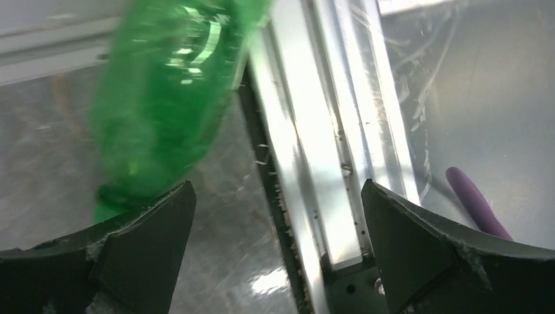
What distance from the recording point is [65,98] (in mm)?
171

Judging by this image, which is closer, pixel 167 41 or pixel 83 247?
pixel 83 247

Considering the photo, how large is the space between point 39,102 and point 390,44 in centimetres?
21.4

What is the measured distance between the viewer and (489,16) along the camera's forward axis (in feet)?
0.658

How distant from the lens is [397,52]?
0.193 meters

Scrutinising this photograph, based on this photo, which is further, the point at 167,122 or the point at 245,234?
the point at 245,234

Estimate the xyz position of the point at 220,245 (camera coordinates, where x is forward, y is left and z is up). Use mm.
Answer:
(188, 36, -55)

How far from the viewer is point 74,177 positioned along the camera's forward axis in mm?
175

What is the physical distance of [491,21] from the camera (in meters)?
0.201

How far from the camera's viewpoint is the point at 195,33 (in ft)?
0.413

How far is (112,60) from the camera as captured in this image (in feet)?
0.424

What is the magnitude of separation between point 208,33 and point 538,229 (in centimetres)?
26.1

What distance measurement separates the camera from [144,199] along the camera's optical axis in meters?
0.154

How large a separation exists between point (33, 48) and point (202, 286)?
17.2 cm

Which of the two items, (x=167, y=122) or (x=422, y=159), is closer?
(x=167, y=122)

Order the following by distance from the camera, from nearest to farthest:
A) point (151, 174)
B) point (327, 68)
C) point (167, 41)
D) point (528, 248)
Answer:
1. point (528, 248)
2. point (167, 41)
3. point (151, 174)
4. point (327, 68)

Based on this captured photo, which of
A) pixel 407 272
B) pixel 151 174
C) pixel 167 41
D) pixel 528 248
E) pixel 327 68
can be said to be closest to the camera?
pixel 528 248

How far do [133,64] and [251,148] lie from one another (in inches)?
3.29

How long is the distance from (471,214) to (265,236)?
14.6cm

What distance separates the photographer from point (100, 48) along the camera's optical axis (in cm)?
17.5

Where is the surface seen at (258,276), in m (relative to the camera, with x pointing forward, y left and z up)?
(0.192, 0.012, -0.077)

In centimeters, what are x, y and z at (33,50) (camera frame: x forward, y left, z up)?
(17.2, 14.0, 6.1)

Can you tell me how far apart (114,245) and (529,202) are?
26.4 centimetres
